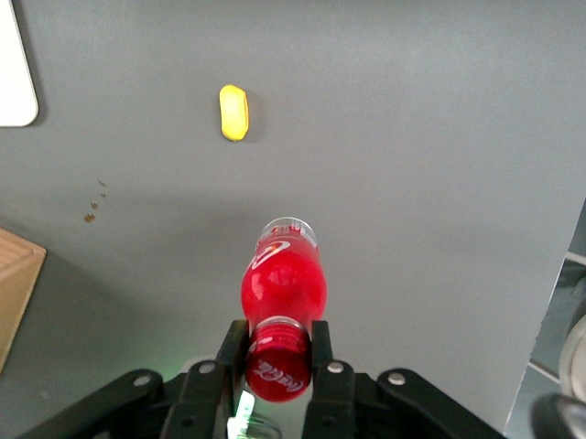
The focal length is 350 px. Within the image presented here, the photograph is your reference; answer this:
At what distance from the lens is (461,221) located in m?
0.633

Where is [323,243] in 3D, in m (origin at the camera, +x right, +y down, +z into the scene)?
(0.048, 0.044, 0.647)

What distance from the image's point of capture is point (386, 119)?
57.3 cm

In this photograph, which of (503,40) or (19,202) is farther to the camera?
(19,202)

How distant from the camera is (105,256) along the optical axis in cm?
65.4

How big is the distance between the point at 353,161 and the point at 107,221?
45.0 cm

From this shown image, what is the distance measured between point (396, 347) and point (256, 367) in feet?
2.199

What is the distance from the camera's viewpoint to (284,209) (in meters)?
0.625

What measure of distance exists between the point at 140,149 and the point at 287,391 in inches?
21.92

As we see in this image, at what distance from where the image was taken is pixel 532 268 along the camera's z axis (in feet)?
2.184

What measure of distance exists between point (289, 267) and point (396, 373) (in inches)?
3.48

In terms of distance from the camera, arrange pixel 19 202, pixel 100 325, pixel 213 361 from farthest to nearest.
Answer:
pixel 100 325 > pixel 19 202 > pixel 213 361

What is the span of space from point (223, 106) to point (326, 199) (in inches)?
9.02

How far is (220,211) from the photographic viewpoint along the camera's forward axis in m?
0.626

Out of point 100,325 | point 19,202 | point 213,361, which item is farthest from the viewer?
point 100,325

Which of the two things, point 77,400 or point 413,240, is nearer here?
point 413,240

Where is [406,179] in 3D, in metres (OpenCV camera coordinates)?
(0.187, -0.069, 0.607)

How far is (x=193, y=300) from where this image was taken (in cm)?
68.6

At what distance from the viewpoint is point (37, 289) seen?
2.221ft

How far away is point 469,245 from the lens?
0.649 meters

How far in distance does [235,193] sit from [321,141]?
0.172 metres

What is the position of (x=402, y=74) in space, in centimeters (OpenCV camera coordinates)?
(16.5, -22.9, 55.0)

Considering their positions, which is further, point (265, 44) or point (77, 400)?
point (77, 400)
